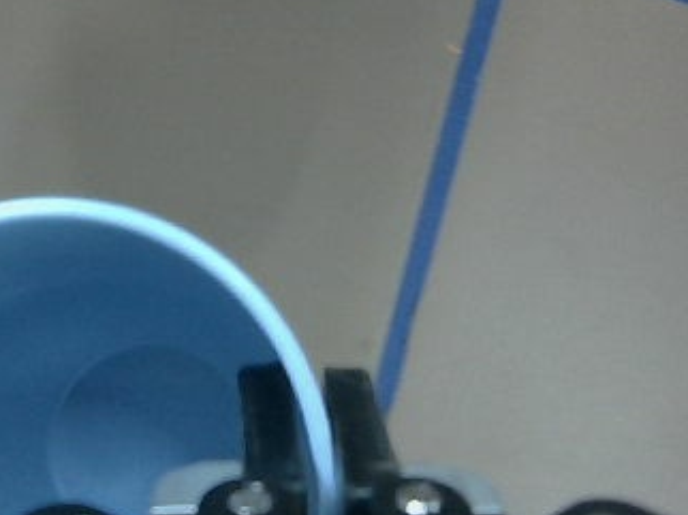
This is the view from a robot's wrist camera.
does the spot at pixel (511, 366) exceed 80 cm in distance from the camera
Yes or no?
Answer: No
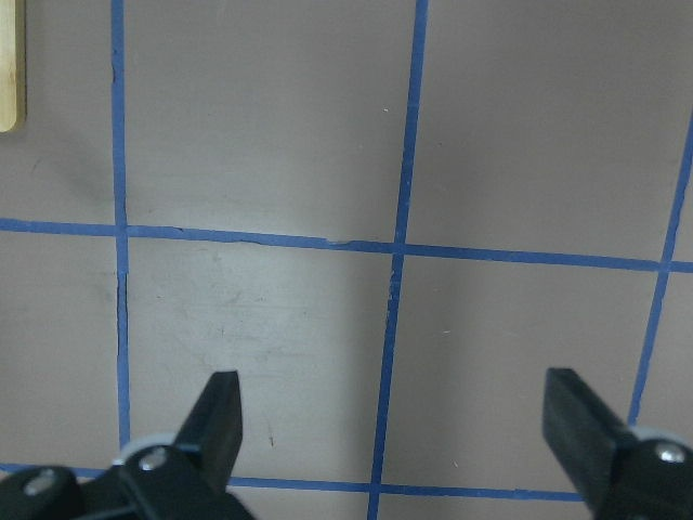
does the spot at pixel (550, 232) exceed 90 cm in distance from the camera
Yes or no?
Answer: No
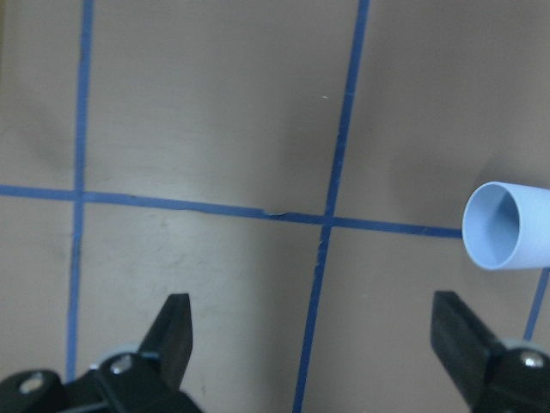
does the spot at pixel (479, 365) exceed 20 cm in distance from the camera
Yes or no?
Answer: No
